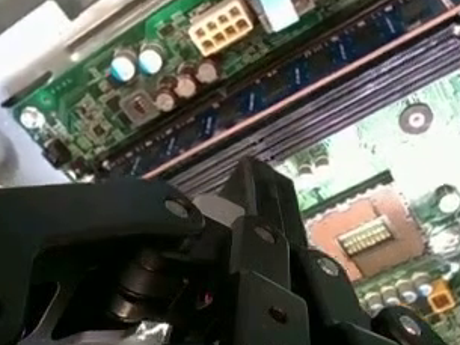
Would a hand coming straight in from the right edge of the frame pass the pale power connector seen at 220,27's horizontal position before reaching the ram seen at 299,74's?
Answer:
no
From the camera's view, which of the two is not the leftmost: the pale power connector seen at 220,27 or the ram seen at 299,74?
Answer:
the ram
